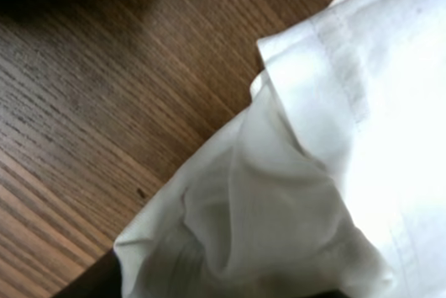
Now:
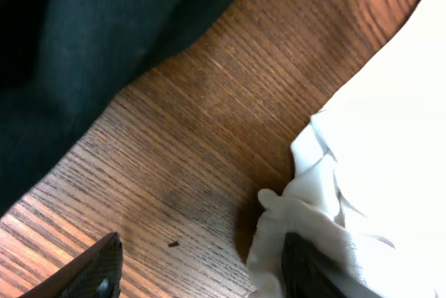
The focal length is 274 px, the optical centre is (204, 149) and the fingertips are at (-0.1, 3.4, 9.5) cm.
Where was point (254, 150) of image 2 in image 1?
[212, 90]
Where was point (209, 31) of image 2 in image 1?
out of view
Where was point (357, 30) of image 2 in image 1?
out of view
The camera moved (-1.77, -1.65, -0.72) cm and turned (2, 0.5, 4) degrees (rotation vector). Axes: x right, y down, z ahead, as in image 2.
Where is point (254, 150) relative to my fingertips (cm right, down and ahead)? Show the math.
In image 1: (212, 90)
Lens distortion: small
Corrected for the turn = (212, 90) rotated by (-2, -0.5, -4) degrees = (206, 100)
Shift in y = 100 - 150 = -50 px
Pixels from centre = 100 - 149 = -49 px
Depth = (focal length * move down - pixels from centre * move ahead) / shift = (274 * (-1.65) - (-49) * (-0.72)) / (-50) = (-452.1 - 35.28) / (-50) = -487.38 / (-50) = 9.7 cm
Right of the camera = (x - centre x) * depth / focal length = (254 - 204) * 9.7 / 274 = 1.8 cm
Down from the camera = (y - centre y) * depth / focal length = (150 - 149) * 9.7 / 274 = 0.0 cm
From the fingertips = (right, down, depth) - fingertips = (1.8, 0.0, 9.7) - (-0.1, 3.4, 9.5) = (1.9, -3.4, 0.2) cm
Between the fingers? no
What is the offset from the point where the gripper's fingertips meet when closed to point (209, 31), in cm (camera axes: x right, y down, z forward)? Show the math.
In image 1: out of view, so can't triangulate
Estimated depth ~ 8.8 cm
Right of the camera = (x - centre x) * depth / focal length = (209 - 204) * 8.8 / 274 = 0.2 cm
Down from the camera = (y - centre y) * depth / focal length = (31 - 149) * 8.8 / 274 = -3.8 cm
From the fingertips = (right, down, depth) - fingertips = (0.2, -3.8, 8.8) - (-0.1, 3.4, 9.5) = (0.3, -7.2, -0.7) cm
Between the fingers? no
